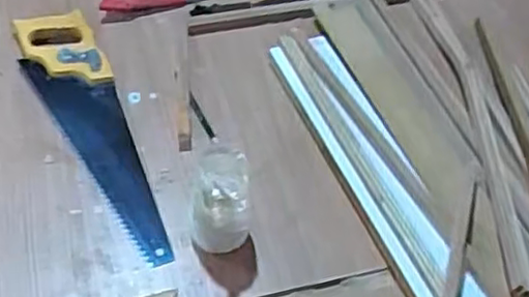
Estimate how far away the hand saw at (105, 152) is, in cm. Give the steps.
Endpoints: (34, 17), (169, 263)
Physical size ≈ 34.2 cm
Size in pixels = √((169 − 34)² + (263 − 17)²) = 281 px
Focal length ≈ 700 px
Depth = focal length × physical size ÷ size in pixels = 700 × 34.2 ÷ 281 = 85.2 cm
